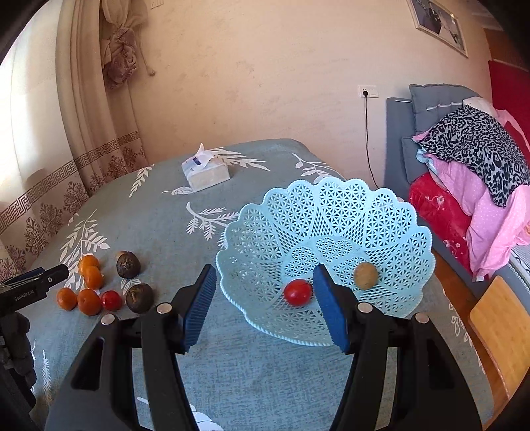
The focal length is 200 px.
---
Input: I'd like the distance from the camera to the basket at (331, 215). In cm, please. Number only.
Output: 26.3
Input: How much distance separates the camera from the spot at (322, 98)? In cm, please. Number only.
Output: 109.6
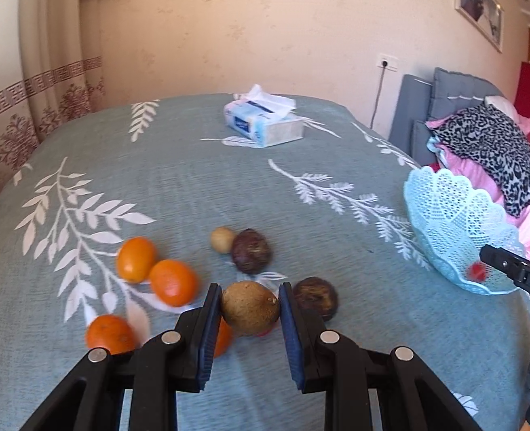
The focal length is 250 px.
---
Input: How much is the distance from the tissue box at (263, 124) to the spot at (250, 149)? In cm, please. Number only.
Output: 4.5
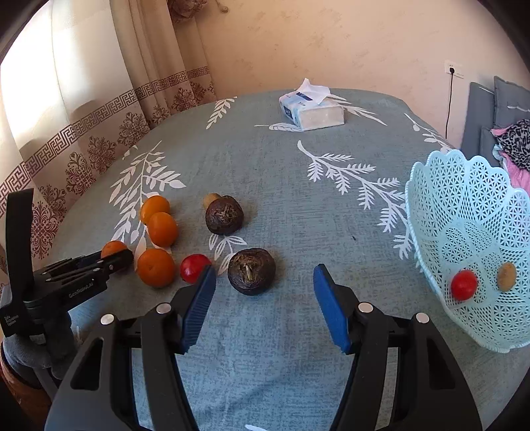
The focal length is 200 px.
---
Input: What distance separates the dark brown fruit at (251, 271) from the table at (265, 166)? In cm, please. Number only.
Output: 17.6
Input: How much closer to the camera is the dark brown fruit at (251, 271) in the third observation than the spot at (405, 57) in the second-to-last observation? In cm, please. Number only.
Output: 102.5
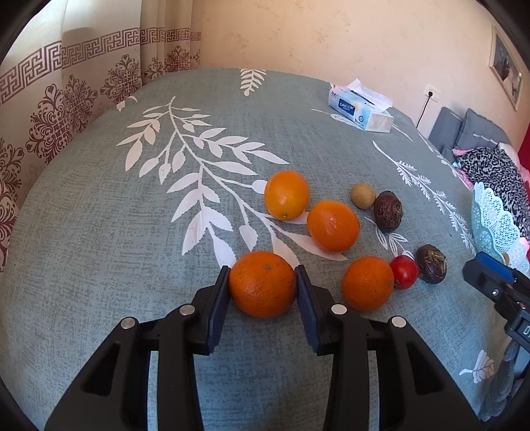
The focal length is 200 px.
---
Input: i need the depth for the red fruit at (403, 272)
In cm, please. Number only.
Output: 12.7
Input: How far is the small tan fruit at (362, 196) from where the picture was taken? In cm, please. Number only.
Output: 17.8
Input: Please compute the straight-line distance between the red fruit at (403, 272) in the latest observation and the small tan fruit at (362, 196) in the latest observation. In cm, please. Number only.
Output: 8.2
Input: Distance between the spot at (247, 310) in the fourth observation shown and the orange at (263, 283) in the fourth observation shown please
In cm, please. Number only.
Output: 2.0
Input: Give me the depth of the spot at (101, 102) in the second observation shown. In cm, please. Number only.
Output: 84.0
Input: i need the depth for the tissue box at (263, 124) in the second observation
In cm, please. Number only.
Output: 37.8
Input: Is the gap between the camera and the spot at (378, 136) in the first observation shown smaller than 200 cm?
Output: yes
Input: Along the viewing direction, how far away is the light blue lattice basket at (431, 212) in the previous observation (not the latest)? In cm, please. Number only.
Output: 15.5
